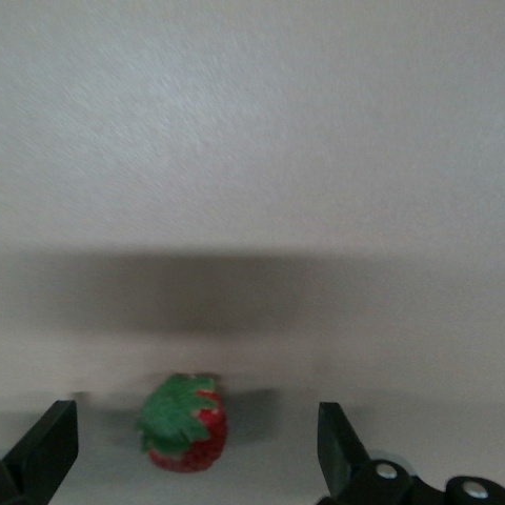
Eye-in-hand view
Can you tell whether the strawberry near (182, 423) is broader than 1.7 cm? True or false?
true
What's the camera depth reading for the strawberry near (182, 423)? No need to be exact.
Approximately 13 cm.
